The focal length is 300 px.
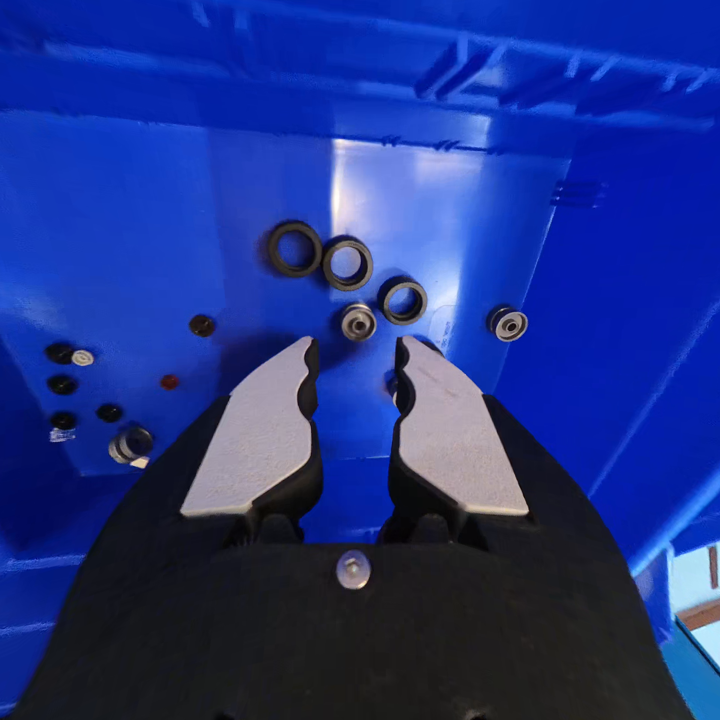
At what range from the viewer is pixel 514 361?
0.18 meters

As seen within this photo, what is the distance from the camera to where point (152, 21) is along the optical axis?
2.15 inches

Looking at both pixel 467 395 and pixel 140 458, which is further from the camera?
pixel 140 458

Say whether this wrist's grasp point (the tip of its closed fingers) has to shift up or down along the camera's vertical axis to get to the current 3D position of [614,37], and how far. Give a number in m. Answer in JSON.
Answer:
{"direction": "up", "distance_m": 0.049}

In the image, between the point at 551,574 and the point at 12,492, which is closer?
the point at 551,574

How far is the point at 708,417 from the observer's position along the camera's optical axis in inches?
3.78

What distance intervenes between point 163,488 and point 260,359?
10.3 centimetres

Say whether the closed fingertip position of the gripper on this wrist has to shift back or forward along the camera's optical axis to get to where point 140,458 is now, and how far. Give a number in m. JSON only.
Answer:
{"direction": "forward", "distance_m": 0.039}

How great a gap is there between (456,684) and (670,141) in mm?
156

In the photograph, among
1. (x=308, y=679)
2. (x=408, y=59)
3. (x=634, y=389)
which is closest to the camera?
(x=308, y=679)

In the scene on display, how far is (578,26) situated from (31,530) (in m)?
0.28

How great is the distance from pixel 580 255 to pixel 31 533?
303mm

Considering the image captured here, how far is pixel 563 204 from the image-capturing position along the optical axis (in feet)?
0.46

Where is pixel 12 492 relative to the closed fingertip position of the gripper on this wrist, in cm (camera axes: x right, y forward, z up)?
(-16.9, 0.3, -7.4)

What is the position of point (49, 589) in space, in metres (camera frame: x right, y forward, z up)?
(-0.145, 0.141, -0.107)

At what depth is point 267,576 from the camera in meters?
0.05

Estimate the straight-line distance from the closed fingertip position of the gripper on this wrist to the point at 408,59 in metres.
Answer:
0.10

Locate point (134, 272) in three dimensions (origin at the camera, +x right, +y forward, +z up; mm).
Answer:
(-101, 135, 39)

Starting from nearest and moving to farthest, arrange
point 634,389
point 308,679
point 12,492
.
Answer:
point 308,679, point 634,389, point 12,492

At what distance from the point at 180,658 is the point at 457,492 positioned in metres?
0.05

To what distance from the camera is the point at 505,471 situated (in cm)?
7.0

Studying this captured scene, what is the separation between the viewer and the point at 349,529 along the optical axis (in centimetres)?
17.1

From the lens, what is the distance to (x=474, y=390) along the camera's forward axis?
0.10 meters

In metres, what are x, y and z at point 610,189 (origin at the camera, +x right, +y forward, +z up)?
(0.099, 0.120, 0.068)

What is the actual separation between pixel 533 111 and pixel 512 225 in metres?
0.07

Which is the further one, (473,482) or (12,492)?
(12,492)

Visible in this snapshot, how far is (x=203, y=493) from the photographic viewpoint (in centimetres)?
6.5
